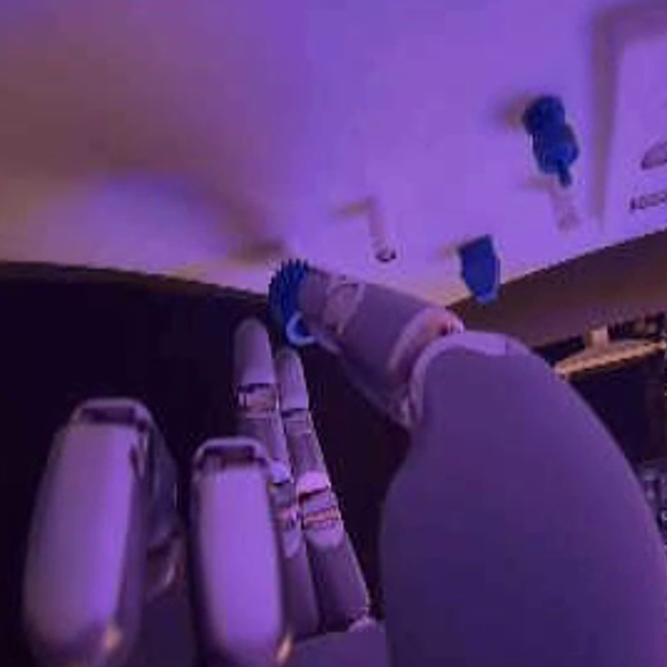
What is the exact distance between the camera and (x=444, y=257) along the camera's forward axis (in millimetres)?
176

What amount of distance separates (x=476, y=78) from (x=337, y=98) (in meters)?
0.04

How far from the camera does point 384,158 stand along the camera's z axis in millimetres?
105

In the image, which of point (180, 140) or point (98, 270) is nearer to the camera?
point (180, 140)

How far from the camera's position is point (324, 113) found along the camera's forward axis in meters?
0.09

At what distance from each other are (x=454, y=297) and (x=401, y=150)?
0.16 m

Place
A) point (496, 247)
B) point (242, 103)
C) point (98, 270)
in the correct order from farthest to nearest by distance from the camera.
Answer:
point (496, 247), point (98, 270), point (242, 103)

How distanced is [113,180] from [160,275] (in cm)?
5.4

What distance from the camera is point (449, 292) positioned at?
229 millimetres

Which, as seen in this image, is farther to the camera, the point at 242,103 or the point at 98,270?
the point at 98,270

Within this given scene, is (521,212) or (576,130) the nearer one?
(576,130)

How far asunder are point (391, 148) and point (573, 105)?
5.8 centimetres

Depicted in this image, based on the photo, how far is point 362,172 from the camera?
11.0 centimetres

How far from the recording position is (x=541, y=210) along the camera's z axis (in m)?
0.14

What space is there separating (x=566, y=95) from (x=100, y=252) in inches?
6.12

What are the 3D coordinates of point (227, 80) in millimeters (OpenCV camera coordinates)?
(-25, -47, 70)

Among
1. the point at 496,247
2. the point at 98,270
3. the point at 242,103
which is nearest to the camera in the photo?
the point at 242,103

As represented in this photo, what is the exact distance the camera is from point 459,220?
144mm

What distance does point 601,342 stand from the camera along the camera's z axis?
1.14 m

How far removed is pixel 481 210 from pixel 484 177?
23 mm

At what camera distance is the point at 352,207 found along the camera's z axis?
0.13 m

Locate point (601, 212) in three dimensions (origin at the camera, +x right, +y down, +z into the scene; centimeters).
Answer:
(12.9, -5.7, 13.3)

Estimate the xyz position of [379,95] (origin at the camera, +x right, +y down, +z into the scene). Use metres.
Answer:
(0.010, -0.051, 0.082)
